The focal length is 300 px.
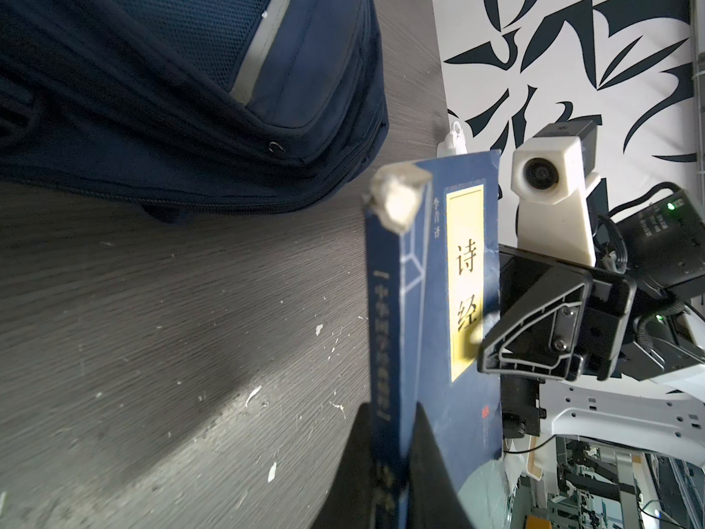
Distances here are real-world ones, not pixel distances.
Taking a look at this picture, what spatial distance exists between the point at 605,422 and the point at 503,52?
67.7cm

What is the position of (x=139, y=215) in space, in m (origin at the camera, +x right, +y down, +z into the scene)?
(-0.119, -0.026, 0.182)

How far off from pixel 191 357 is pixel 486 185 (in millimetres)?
197

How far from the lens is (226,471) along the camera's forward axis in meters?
0.213

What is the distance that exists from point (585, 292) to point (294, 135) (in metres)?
0.194

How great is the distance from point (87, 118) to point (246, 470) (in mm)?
215

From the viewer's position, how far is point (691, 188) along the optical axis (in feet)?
1.552

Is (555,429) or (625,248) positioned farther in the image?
(555,429)

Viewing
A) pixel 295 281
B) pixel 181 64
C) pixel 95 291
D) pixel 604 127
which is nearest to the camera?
pixel 181 64

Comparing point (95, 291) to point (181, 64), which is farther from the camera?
point (95, 291)

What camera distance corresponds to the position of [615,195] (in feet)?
1.776

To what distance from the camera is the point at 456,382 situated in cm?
14.2

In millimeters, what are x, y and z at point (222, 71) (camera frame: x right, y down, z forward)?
(-66, -94, 160)

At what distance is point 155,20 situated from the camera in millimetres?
137

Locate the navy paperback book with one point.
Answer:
[435, 298]

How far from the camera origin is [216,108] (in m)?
0.161

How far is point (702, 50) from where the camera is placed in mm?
416

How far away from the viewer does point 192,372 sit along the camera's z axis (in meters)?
0.200
